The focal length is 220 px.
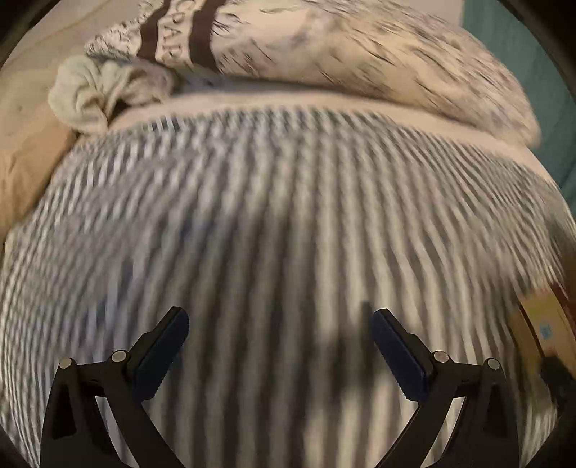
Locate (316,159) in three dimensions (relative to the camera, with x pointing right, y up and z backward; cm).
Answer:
(3.3, 7.9, -18.9)

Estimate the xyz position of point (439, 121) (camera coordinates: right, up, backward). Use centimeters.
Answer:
(27.1, 21.2, -25.8)

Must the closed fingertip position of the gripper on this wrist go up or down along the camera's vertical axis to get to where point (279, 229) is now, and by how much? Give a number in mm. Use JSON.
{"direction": "up", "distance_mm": 46}

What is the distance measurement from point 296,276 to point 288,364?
5.2 centimetres

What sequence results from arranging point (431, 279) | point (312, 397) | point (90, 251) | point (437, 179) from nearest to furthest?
point (312, 397)
point (431, 279)
point (90, 251)
point (437, 179)

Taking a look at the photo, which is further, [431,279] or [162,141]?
[162,141]

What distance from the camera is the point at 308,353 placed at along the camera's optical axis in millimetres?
109

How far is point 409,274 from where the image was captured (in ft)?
0.427

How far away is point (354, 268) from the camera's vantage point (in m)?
0.134

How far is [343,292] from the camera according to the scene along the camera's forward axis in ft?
0.416

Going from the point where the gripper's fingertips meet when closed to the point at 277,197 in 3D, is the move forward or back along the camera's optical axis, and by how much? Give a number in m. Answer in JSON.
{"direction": "forward", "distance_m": 0.036}

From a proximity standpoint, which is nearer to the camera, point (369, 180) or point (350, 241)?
point (350, 241)

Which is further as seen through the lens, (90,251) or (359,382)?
(90,251)

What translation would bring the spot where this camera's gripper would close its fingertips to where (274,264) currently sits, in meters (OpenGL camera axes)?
(-0.003, 0.024, -0.008)

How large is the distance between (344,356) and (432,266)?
0.091m

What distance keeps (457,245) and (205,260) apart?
0.647 feet

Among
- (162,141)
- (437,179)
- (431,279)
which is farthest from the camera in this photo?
(162,141)

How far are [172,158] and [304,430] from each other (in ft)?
0.832

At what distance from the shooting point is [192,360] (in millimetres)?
107

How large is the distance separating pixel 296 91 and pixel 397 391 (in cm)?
38.7

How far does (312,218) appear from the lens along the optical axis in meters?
0.156

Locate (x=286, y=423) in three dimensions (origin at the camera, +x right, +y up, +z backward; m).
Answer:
(0.003, -0.092, -0.089)

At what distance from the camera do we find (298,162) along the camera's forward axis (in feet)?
0.614

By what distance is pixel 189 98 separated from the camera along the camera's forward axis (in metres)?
0.320

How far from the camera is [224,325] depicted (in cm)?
11.8

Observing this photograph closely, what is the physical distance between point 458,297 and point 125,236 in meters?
0.267

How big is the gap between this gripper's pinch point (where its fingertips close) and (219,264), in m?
0.046
